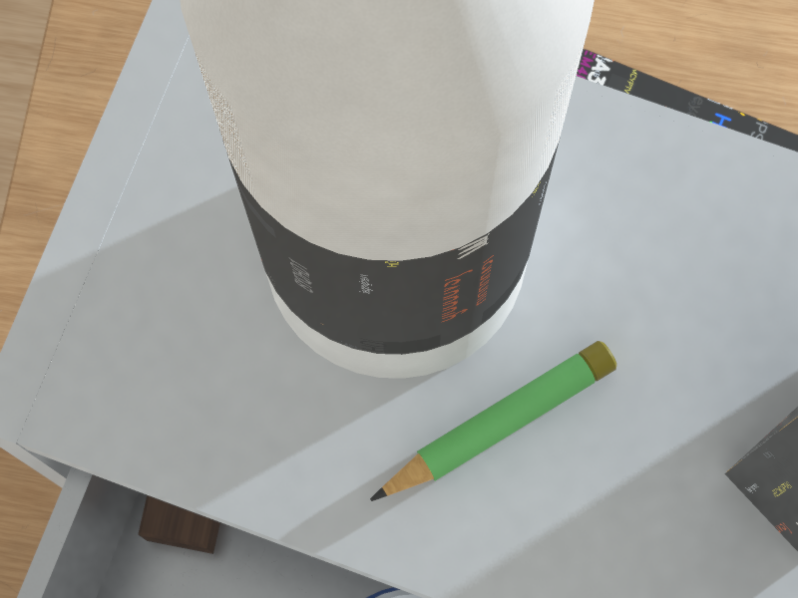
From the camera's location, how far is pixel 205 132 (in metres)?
0.606

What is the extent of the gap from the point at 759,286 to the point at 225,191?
18.3 centimetres

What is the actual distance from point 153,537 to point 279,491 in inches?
4.87

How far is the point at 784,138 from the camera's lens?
1.189m

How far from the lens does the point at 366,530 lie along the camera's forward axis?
574mm

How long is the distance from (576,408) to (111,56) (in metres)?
0.719

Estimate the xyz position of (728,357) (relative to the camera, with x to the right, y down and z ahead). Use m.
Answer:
(0.110, 0.019, 0.587)

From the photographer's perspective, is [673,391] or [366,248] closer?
[366,248]

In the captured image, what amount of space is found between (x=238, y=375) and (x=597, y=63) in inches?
26.37

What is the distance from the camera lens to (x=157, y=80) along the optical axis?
0.610 meters

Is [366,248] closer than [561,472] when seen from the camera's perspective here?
Yes

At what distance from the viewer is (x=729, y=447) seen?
58.0 cm

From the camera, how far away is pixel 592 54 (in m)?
1.204

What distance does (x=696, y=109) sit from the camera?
47.01 inches

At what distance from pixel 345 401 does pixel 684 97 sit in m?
0.669

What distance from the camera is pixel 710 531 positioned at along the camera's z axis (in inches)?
22.59

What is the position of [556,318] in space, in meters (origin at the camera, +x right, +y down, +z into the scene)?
(0.052, 0.007, 0.590)

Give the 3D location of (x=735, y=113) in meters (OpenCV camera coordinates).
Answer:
(0.227, -0.126, 1.193)

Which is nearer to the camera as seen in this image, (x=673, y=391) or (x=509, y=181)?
(x=509, y=181)

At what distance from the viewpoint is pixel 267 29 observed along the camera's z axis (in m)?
0.344

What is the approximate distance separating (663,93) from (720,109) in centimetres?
4.0
